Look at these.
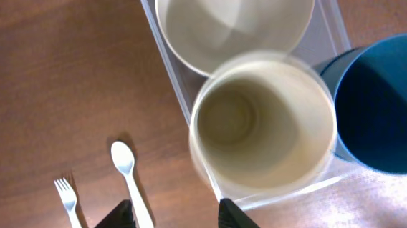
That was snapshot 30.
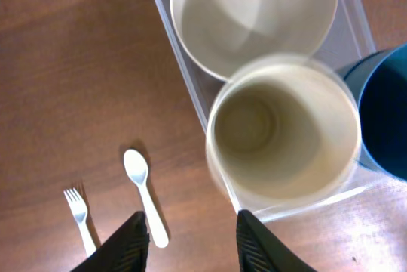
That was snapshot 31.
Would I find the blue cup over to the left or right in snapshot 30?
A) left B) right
B
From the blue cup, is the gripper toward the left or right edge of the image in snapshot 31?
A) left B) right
A
